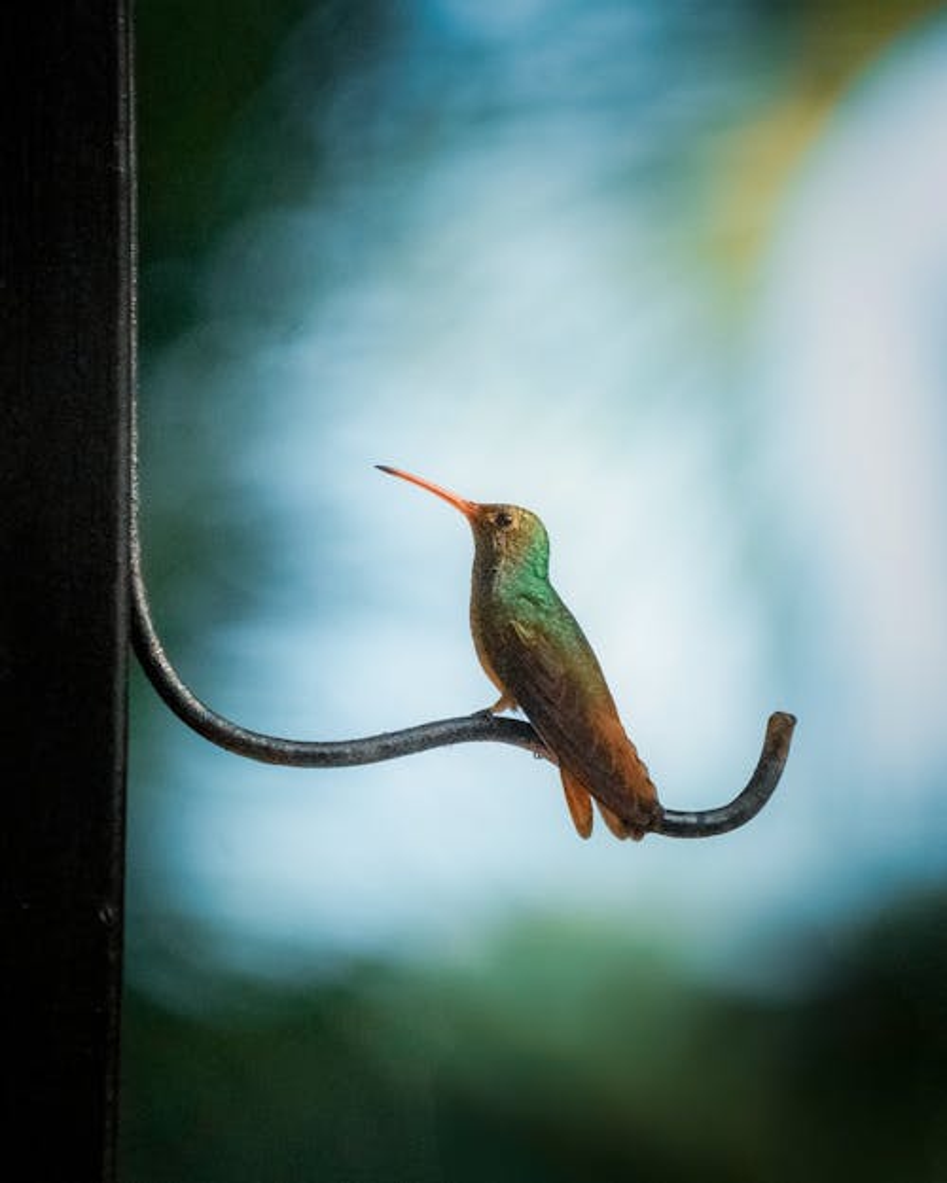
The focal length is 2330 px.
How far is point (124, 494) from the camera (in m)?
0.424
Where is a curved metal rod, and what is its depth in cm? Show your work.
Location: (408, 735)
Endpoints: (135, 650), (760, 809)
Size in pixels = √((760 - 135)² + (809 - 650)²) = 645 px
Actual size ≈ 12.6 cm
Depth = focal length · actual size / size in pixels = 2330 · 12.6 / 645 = 45.5 cm
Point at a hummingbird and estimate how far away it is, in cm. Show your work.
Location: (548, 665)
Endpoints: (396, 468), (631, 835)
Size in pixels = √((631 - 396)² + (835 - 468)²) = 436 px
Actual size ≈ 10.5 cm
Depth = focal length · actual size / size in pixels = 2330 · 10.5 / 436 = 56.1 cm
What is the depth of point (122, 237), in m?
0.423
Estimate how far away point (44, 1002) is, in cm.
41.9
